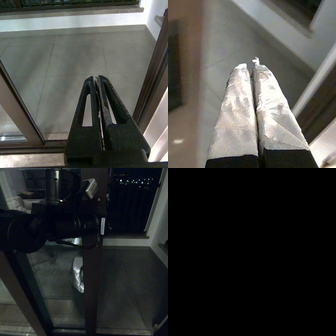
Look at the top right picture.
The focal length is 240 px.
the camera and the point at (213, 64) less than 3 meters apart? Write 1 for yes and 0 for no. 1
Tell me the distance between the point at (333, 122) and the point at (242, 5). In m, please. The distance is about 1.19 meters.
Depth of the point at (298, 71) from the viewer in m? Estimated at 1.68 meters.
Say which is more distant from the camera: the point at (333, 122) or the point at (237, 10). That would be the point at (237, 10).
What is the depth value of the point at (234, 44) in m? The camera is 1.72 meters from the point at (234, 44).
